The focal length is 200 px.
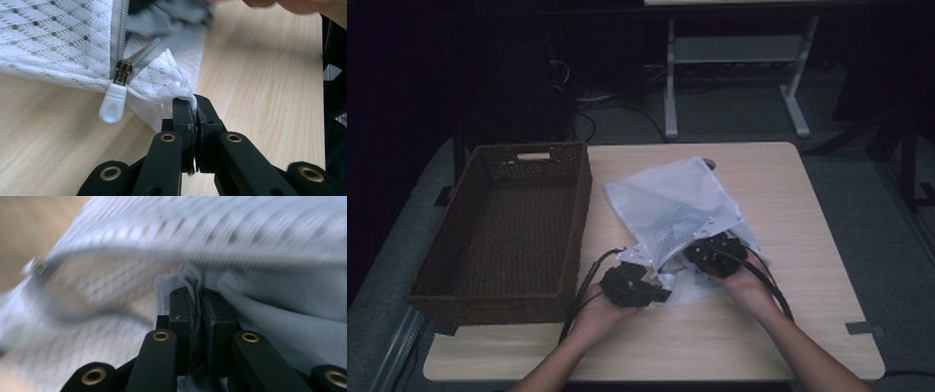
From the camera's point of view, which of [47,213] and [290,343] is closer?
[290,343]

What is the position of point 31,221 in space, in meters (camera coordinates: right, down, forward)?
(-0.130, -0.067, 0.182)

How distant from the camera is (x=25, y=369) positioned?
0.338 ft

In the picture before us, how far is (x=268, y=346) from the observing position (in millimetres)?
64

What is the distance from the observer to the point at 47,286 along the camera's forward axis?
10.5cm

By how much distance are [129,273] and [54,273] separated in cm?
4.1

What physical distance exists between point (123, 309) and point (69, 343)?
0.036 metres

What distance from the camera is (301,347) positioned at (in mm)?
85

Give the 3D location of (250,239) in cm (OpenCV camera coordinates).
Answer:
(3.3, -2.3, 8.6)

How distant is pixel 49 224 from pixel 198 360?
180mm

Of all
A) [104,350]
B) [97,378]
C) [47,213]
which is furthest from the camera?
[47,213]

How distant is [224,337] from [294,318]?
0.039 meters

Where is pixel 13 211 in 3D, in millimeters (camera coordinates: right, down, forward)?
(-151, -78, 186)

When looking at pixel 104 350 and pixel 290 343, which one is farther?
pixel 104 350

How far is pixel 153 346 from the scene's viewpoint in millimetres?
65

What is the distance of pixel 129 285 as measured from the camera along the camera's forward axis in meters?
0.130

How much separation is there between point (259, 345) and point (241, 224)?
5.1 cm

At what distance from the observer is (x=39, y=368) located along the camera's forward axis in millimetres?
103

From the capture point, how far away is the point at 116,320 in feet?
0.413

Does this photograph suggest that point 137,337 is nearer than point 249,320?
No

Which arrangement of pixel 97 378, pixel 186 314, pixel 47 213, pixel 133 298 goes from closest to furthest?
pixel 97 378, pixel 186 314, pixel 133 298, pixel 47 213

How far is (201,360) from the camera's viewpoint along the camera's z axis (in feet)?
0.283
